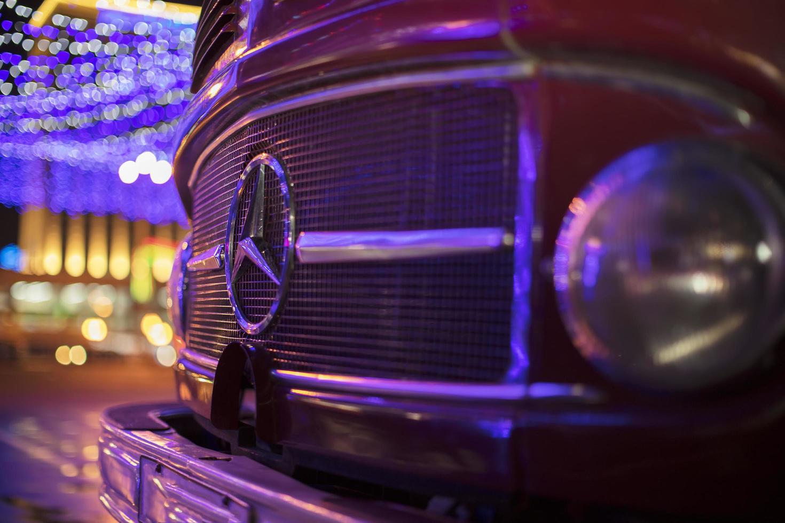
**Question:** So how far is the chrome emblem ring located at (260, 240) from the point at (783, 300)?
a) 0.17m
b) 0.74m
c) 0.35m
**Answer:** b

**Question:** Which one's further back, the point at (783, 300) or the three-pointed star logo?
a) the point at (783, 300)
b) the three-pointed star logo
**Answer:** b

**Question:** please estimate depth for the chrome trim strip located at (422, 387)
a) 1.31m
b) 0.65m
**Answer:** a

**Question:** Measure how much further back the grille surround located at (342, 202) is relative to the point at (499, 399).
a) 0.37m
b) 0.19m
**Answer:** b

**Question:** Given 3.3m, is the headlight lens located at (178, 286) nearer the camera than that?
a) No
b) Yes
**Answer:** b

